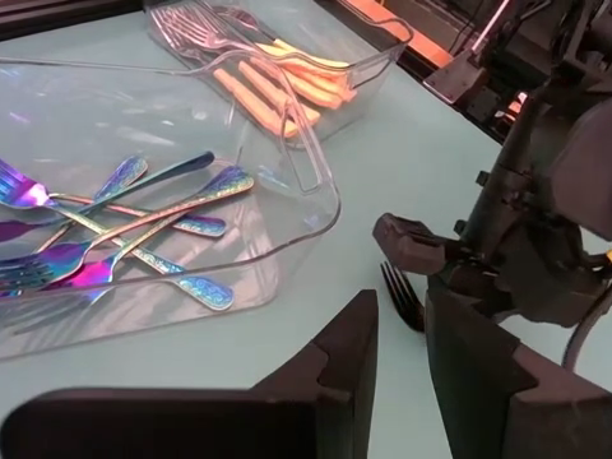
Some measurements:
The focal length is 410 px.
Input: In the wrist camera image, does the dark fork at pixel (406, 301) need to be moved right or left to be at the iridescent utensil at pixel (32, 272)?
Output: left
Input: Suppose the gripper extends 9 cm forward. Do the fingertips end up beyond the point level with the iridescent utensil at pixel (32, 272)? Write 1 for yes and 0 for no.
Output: 0
